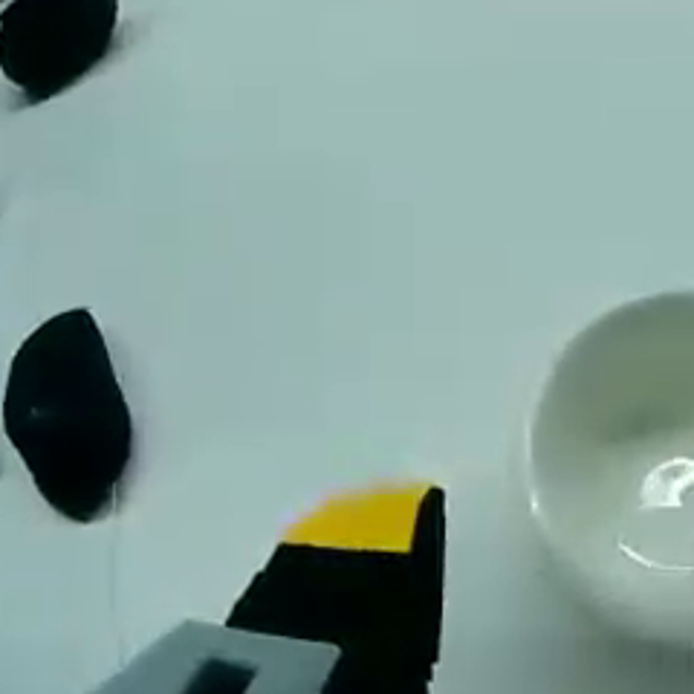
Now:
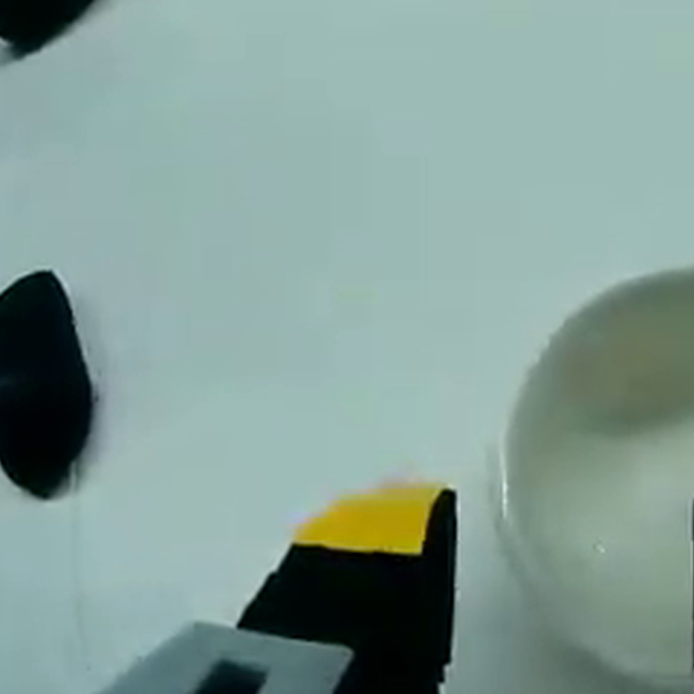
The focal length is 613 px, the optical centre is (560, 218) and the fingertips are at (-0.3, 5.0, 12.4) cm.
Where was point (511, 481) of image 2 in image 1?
[538, 488]
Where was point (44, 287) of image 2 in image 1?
[79, 324]
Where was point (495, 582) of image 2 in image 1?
[516, 580]
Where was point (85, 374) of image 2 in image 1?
[123, 405]
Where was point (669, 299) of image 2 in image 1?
[665, 319]
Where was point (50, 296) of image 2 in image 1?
[85, 332]
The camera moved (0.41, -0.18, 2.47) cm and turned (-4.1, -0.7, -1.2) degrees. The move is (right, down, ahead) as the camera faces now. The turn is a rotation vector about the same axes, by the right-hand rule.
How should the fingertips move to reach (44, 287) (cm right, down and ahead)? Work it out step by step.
Match in image 1: (79, 324)
Lens distortion: too large to triangulate
Depth by eye: about 19.6 cm
Right of the camera: about -22.7 cm
Down from the camera: about 3.0 cm
Offset = (right, down, depth) - fingertips = (-22.7, 3.0, 19.6) - (-0.3, 5.0, 12.4) = (-22.4, -2.0, 7.2) cm
Between the fingers? no
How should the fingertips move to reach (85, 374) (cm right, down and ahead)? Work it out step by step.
Match in image 1: (123, 405)
Lens distortion: too large to triangulate
Depth by eye: about 18.6 cm
Right of the camera: about -19.2 cm
Down from the camera: about 6.3 cm
Offset = (right, down, depth) - fingertips = (-19.2, 6.3, 18.6) - (-0.3, 5.0, 12.4) = (-18.9, 1.3, 6.2) cm
Between the fingers? no
